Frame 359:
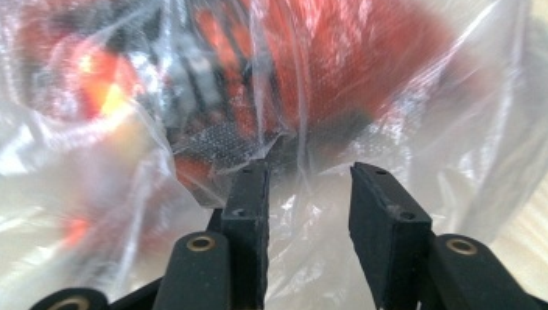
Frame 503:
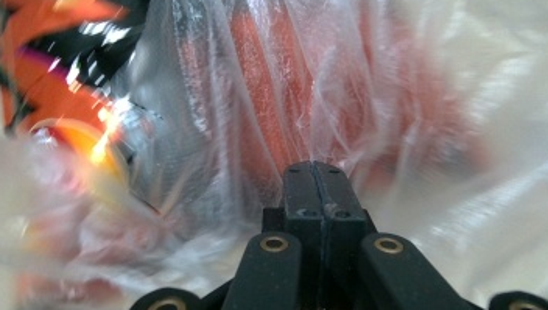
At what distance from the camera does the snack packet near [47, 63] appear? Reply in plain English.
From the lens, the snack packet near [47, 63] is about 17.8 cm away.
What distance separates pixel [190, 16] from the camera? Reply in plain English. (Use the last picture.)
The camera is separated from pixel [190, 16] by 18.8 cm.
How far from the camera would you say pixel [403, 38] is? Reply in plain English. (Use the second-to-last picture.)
Pixel [403, 38] has a depth from the camera of 21.1 cm.
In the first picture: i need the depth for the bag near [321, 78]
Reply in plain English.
Relative to the camera, the bag near [321, 78] sits at a depth of 19.7 cm.
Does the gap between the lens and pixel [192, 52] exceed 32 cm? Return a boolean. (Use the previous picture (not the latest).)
false
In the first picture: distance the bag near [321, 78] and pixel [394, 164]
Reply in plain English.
The distance separating the bag near [321, 78] and pixel [394, 164] is roughly 6.4 cm.
